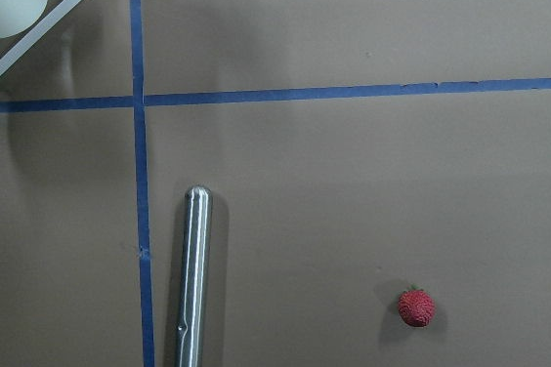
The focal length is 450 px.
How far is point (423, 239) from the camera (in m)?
0.401
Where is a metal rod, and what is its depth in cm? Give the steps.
Location: (190, 330)
Opposite edges: (179, 290), (204, 292)
Size in pixels = √((204 - 179)² + (292 - 290)²) = 25 px
True size ≈ 2.0 cm
Distance from the camera = focal length · true size / size in pixels = 450 · 2.0 / 25 = 36.0 cm
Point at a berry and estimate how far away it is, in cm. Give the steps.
Location: (415, 305)
Opposite edges: (402, 294), (429, 320)
Size in pixels = √((429 - 402)² + (320 - 294)²) = 37 px
True size ≈ 3.0 cm
Distance from the camera = focal length · true size / size in pixels = 450 · 3.0 / 37 = 36.5 cm
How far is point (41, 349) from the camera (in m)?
0.395
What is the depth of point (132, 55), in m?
0.402
